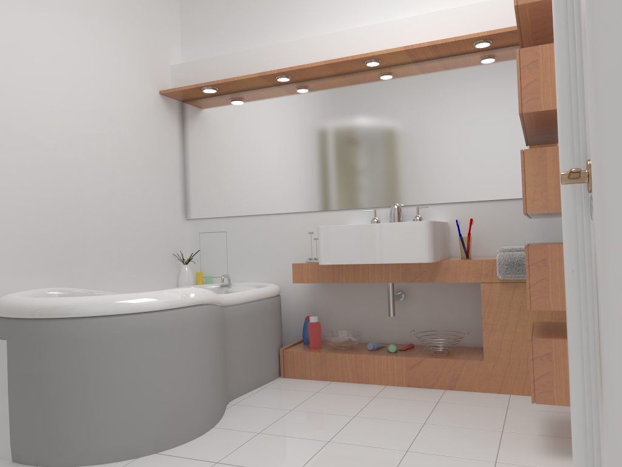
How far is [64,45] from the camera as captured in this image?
10.1ft

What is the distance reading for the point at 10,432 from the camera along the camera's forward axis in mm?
2179

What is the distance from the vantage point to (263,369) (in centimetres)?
319

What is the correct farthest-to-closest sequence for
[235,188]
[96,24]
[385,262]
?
1. [235,188]
2. [96,24]
3. [385,262]

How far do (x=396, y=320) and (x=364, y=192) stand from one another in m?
0.84

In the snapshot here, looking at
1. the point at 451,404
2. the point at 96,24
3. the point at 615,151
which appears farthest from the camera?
the point at 96,24

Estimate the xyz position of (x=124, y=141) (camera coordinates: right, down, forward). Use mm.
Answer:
(-1208, -595, 3483)

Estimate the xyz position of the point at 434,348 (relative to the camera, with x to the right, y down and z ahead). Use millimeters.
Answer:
(696, 645, 3033)

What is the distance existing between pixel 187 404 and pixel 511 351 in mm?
1653

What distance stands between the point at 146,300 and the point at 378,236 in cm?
127

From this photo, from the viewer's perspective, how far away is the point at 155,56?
3.80 metres

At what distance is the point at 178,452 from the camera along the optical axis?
2202 mm

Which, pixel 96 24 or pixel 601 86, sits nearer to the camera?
pixel 601 86

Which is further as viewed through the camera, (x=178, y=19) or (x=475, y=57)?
(x=178, y=19)

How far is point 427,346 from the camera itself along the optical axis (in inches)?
121

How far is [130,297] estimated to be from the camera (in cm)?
220

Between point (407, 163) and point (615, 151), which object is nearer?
point (615, 151)

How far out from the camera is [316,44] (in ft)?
11.4

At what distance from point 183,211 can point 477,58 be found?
2.28 metres

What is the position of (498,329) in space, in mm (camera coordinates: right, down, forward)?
(987, 507, 2838)

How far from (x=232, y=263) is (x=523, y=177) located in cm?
235

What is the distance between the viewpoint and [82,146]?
10.4ft

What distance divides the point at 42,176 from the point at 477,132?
8.12 feet
